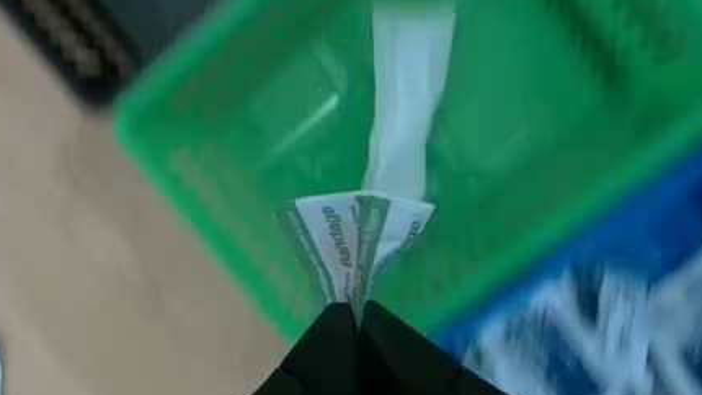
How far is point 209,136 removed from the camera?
8.01 inches

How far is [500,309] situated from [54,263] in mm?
184

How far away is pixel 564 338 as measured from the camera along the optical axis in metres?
0.181

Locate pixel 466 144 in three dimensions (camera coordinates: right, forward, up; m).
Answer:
(0.043, 0.208, 0.020)

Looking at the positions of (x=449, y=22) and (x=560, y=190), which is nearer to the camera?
(x=560, y=190)

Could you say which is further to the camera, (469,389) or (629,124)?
(629,124)

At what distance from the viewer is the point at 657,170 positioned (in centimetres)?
15.9

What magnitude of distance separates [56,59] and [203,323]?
11.8 centimetres

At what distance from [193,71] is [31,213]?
116 millimetres

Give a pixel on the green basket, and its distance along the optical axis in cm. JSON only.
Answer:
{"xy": [436, 147], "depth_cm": 20.9}

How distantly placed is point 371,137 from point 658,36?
0.095m

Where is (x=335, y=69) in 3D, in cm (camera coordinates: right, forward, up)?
(-0.7, 20.7, 4.9)

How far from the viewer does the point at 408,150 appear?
0.668ft

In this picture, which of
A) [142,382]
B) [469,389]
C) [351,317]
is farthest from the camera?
[142,382]

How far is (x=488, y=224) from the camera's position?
0.189 m

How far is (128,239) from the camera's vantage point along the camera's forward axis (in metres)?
0.217

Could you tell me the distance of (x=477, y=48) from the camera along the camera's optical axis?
0.205 meters

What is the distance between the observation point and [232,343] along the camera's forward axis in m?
0.220
